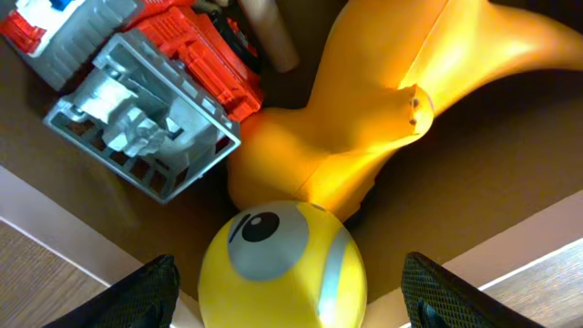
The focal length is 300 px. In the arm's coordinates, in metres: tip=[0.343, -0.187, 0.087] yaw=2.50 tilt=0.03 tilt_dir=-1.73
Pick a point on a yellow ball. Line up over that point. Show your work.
Yellow ball: pixel (284, 278)
Where the gripper would land: (289, 269)
Gap right in the image: about -0.001 m
Gap up in the image: about 0.003 m
Image right, in the arm's axes = (cos(yaw), sin(yaw)) = (cos(2.50), sin(2.50)) = (-0.801, 0.598)
Image up, in the arm's axes = (-sin(yaw), cos(yaw)) = (-0.598, -0.801)
Move = gap right * image right + gap up * image up = -0.001 * (-0.801, 0.598) + 0.003 * (-0.598, -0.801) = (-0.001, -0.003) m
New position = tip + move = (0.343, -0.187) + (-0.001, -0.003) = (0.342, -0.190) m
Distance to move = sqrt((-0.001)^2 + (-0.003)^2) = 0.003 m
Lined up already (within 0.02 m)? 0.003 < 0.02, so yes
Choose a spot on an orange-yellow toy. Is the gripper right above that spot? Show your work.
Orange-yellow toy: pixel (415, 51)
Where the gripper would land: (289, 269)
Gap right in the image: about 0.040 m
Gap up in the image: about 0.064 m
Image right, in the arm's axes = (cos(yaw), sin(yaw)) = (cos(2.50), sin(2.50)) = (-0.801, 0.598)
Image up, in the arm's axes = (-sin(yaw), cos(yaw)) = (-0.598, -0.801)
Move = gap right * image right + gap up * image up = 0.040 * (-0.801, 0.598) + 0.064 * (-0.598, -0.801) = (-0.070, -0.027) m
New position = tip + move = (0.343, -0.187) + (-0.070, -0.027) = (0.273, -0.214) m
Distance to move = sqrt((-0.070)^2 + (-0.027)^2) = 0.075 m
Lined up (within 0.02 m)? 0.075 >= 0.02, so no
